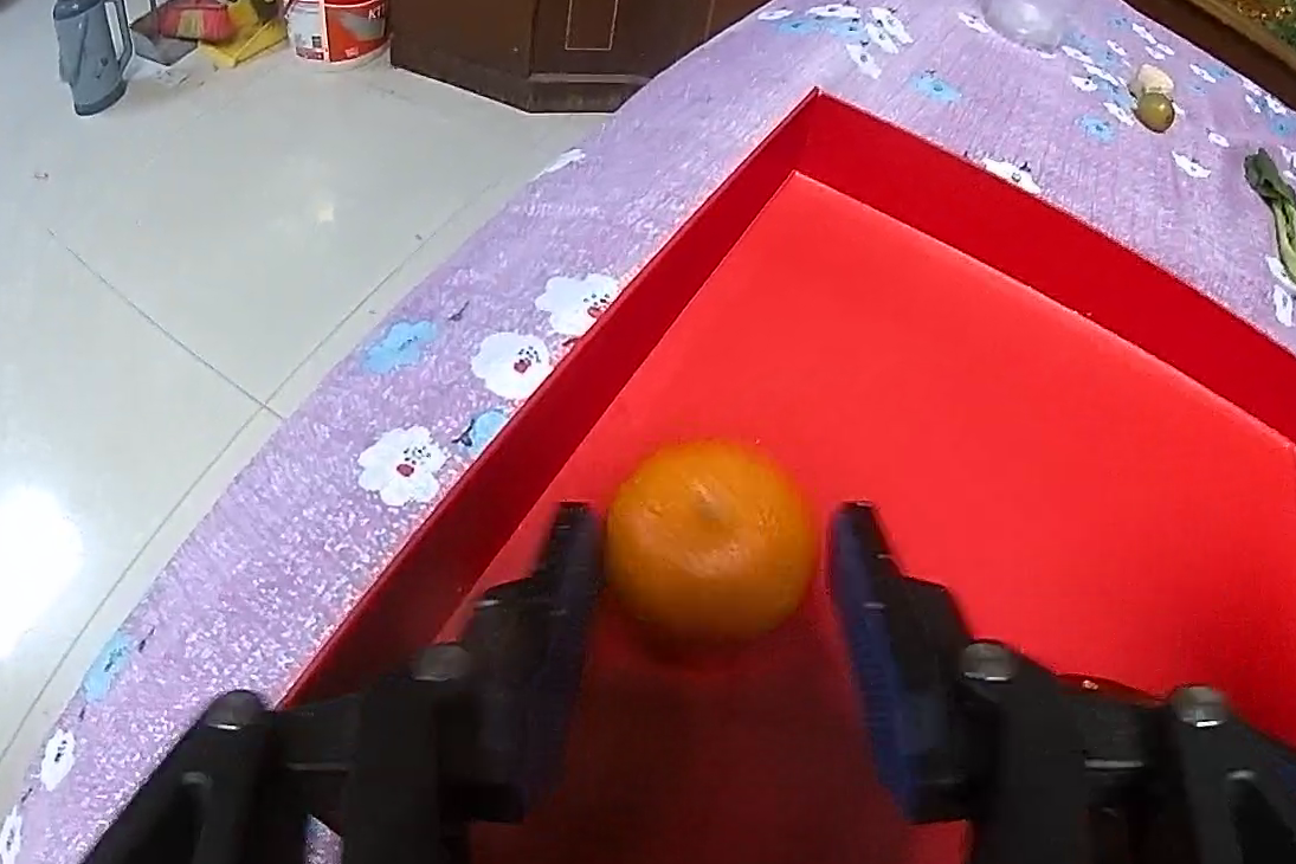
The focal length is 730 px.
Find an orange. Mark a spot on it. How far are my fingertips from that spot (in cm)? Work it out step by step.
Where the fingertips would meet: pixel (715, 522), depth ≈ 13.1 cm
Orange: pixel (709, 532), depth ≈ 10.6 cm
Forward = object depth − fingertip depth = 10.6 − 13.1 = -2.5 cm
Right of the fingertips ≈ -0.1 cm
Down from the fingertips ≈ -0.5 cm
Distance = √(forward² + right² + down²) = √((-2.5)² + (-0.1)² + (-0.5)²) = 2.6 cm
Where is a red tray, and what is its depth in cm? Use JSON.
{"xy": [1136, 495], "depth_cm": 18.4}
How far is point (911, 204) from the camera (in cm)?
23.8
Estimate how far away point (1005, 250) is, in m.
0.233
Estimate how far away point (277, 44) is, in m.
1.561
